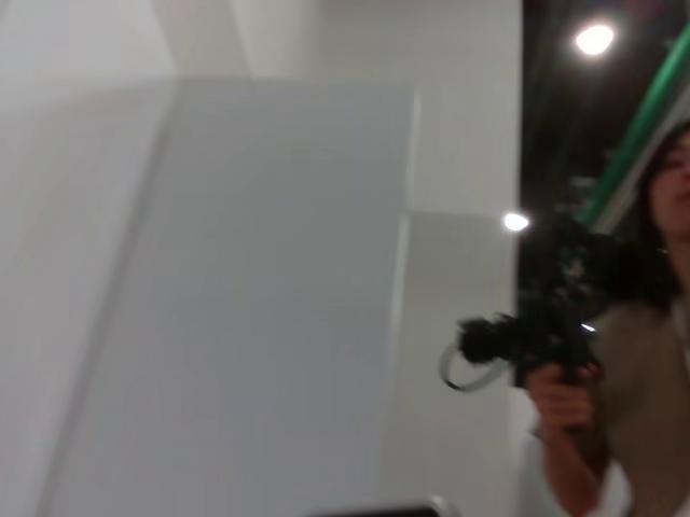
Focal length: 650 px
Q: I'd like to know the distance between the point at (159, 103) and the point at (202, 191). (Unit: inches)
A: 6.2 in
Q: the depth at the point at (142, 19) in inches?
A: 36.3 in
Q: Is the distance from the camera to the point at (159, 103) smaller than the distance from the camera to the point at (466, 15)? Write 1 for yes and 0 for no.
A: 1
Q: Which has the lower depth value, the point at (202, 191) or the point at (415, 159)?
A: the point at (202, 191)
